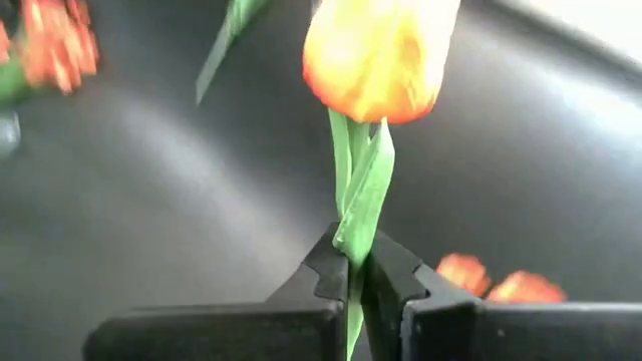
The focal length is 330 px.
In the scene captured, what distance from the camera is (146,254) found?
1.012 ft

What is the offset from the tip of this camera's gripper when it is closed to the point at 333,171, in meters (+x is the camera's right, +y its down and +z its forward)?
(-0.005, -0.027, 0.205)

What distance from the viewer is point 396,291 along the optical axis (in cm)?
6.4

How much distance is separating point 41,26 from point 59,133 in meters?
0.138

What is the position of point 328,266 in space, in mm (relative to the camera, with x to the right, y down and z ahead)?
(0, 19, 73)

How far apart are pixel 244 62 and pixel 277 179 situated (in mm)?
164

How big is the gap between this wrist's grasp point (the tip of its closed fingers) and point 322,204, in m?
0.195

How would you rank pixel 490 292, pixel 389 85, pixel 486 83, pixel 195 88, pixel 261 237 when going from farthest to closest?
pixel 195 88 > pixel 486 83 > pixel 261 237 > pixel 490 292 > pixel 389 85

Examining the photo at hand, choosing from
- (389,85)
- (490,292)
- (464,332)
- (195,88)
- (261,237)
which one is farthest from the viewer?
(195,88)

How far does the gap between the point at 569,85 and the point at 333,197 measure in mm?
258

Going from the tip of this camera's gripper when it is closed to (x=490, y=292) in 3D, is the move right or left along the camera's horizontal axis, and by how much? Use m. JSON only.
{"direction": "right", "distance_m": 0.118}

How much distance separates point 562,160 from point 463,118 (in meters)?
0.093

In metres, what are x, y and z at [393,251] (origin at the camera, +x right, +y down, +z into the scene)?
(0.017, 0.018, 0.082)

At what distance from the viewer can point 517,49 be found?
1.124ft

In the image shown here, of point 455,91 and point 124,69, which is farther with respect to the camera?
point 124,69

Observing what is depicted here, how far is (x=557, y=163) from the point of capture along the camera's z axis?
0.289 meters

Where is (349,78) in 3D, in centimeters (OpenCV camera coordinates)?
(0.6, -2.6, 8.2)

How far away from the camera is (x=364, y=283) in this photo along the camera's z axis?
0.289 ft

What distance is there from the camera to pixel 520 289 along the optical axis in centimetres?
25.2

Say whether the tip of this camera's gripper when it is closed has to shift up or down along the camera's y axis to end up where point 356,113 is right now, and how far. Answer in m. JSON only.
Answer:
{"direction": "up", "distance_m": 0.036}

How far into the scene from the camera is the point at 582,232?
264 millimetres

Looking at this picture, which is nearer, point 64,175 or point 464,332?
point 464,332

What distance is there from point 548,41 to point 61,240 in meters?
0.539

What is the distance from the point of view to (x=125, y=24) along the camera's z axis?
44.9 centimetres

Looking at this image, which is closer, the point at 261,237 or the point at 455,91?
the point at 261,237

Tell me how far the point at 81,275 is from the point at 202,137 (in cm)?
17.6

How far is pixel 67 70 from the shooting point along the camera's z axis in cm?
41.1
